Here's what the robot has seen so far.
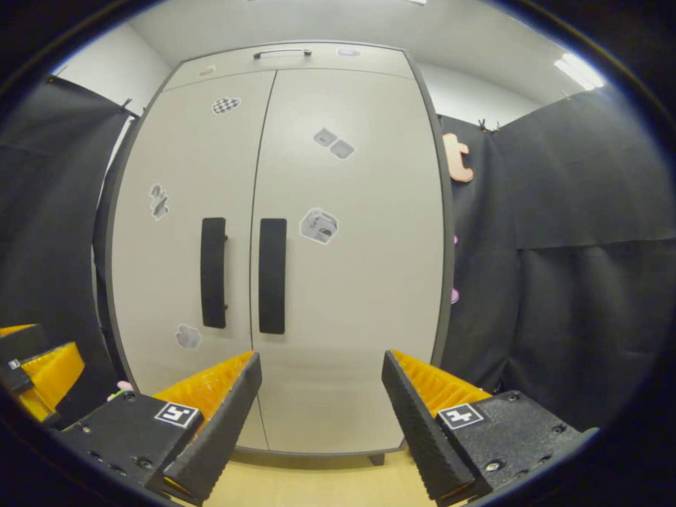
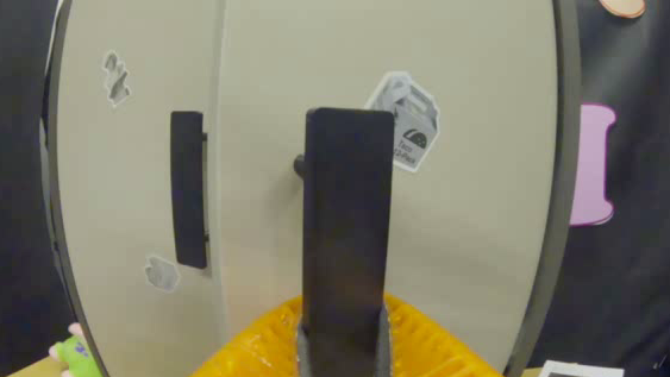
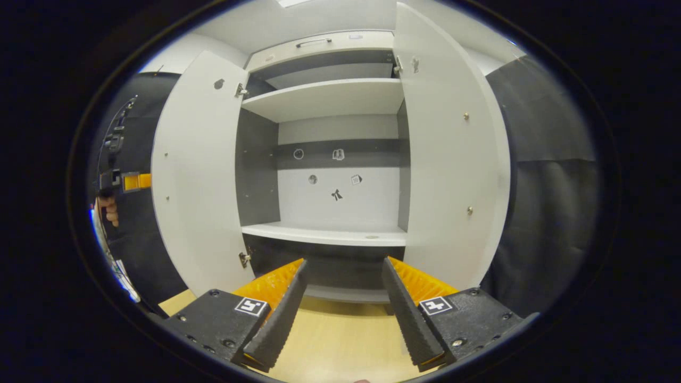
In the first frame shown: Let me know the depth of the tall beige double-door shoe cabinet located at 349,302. about 0.301 metres
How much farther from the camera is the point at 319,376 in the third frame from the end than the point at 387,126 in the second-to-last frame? 0.187 metres
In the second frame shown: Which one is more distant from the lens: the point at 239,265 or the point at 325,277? the point at 239,265
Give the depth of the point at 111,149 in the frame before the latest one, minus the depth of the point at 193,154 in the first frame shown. 0.061 metres
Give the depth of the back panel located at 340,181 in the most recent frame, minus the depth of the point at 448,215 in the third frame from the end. 0.349 metres
